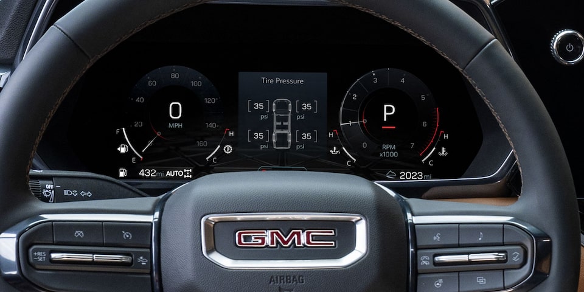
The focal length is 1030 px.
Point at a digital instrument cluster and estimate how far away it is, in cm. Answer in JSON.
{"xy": [267, 104], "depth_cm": 79.1}
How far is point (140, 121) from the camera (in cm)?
78.6
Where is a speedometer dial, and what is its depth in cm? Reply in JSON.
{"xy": [171, 124], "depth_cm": 78.9}
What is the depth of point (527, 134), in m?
0.453
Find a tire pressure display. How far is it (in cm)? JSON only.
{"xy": [282, 115], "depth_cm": 79.2}
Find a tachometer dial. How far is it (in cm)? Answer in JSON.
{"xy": [390, 117], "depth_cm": 80.2}
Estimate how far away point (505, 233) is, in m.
0.457
